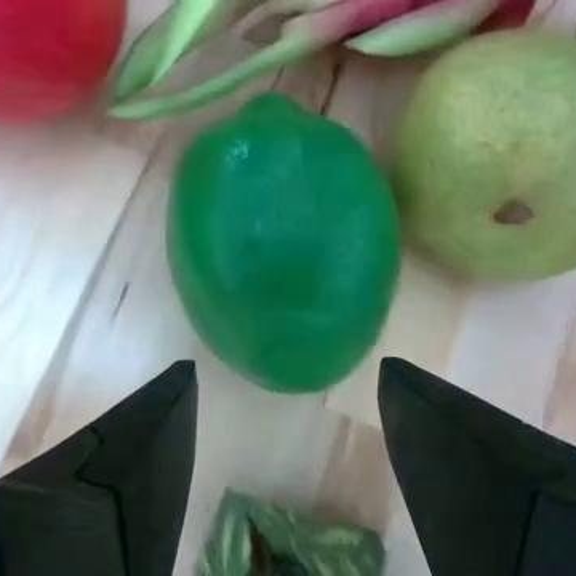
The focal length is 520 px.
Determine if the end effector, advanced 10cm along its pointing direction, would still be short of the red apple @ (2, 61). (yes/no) No.
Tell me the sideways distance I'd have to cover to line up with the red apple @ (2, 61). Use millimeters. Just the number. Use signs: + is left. +72
